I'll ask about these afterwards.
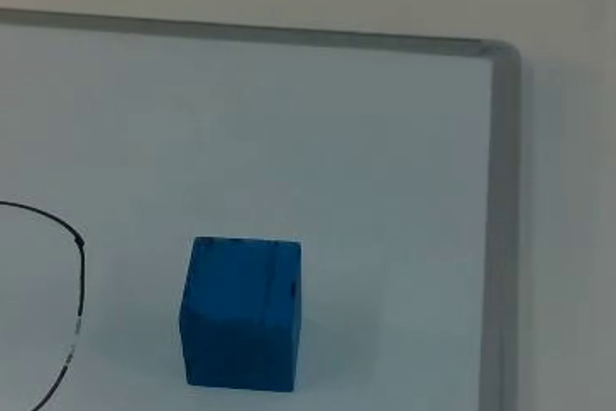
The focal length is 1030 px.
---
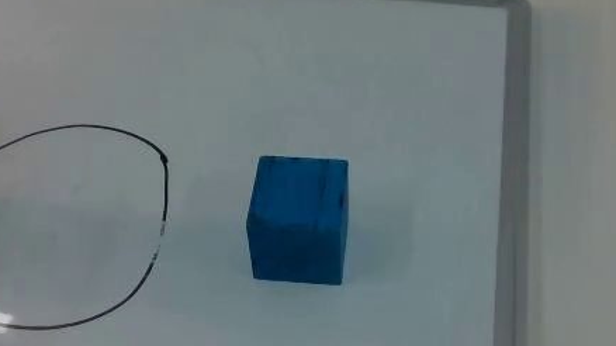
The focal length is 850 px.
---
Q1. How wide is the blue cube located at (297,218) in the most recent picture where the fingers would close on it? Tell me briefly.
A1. About 51 mm, judging by the image.

